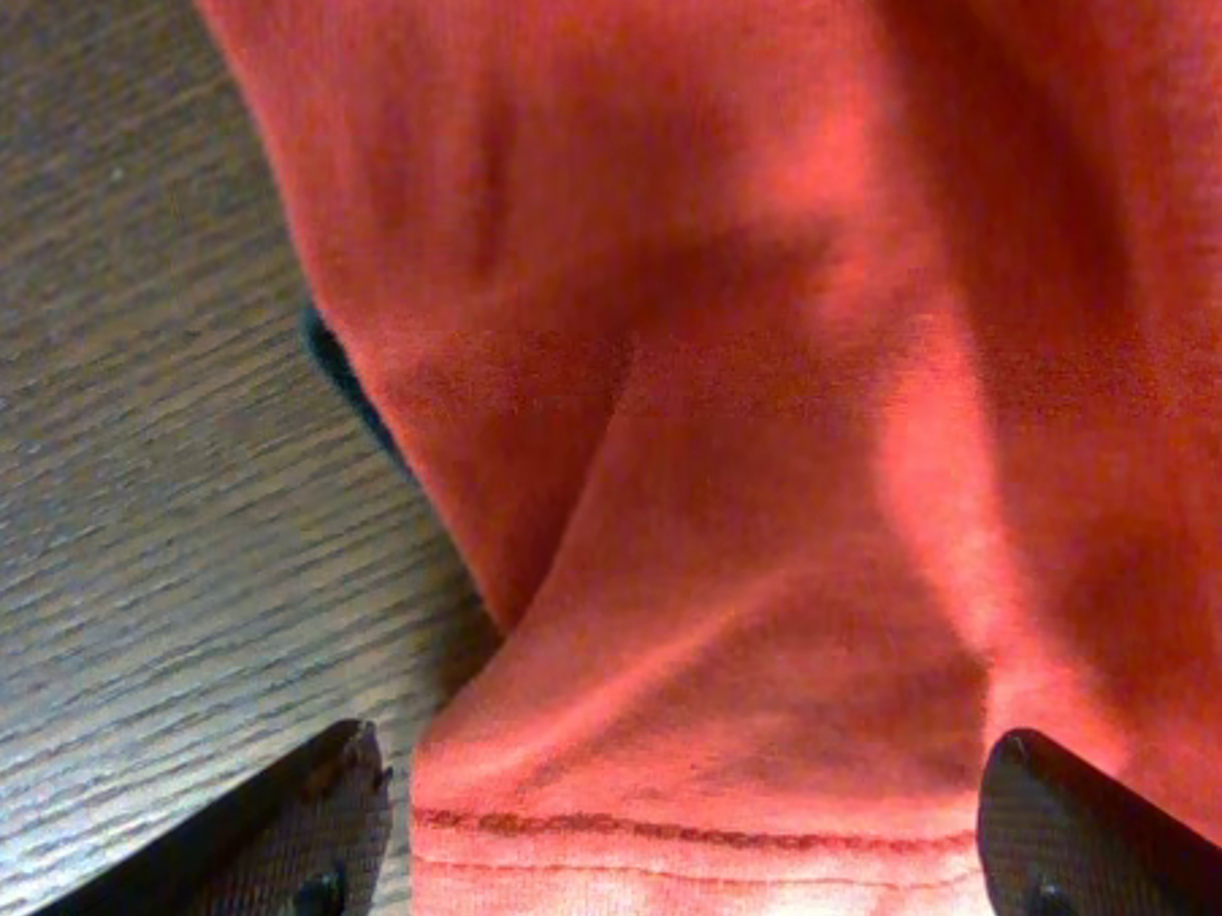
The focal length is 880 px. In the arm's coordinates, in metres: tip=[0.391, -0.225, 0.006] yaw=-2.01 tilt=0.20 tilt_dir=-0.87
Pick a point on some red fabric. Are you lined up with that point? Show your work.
Red fabric: pixel (862, 315)
Spot straight below the gripper: (680, 764)
Error right in the picture ~ 0.018 m
Error up in the picture ~ 0.048 m
Picture right, in the arm's axes = (cos(yaw), sin(yaw)) = (cos(-2.01), sin(-2.01)) = (-0.425, -0.905)
Picture up, in the arm's axes = (-sin(yaw), cos(yaw)) = (0.905, -0.425)
Move = error right * picture right + error up * picture up = 0.018 * (-0.425, -0.905) + 0.048 * (0.905, -0.425) = (0.036, -0.037) m
Target = tip + move = (0.391, -0.225) + (0.036, -0.037) = (0.427, -0.262) m
Length of the move = sqrt(0.036**2 + (-0.037)**2) = 0.052 m
Lined up (within 0.02 m)? 0.052 >= 0.02, so no
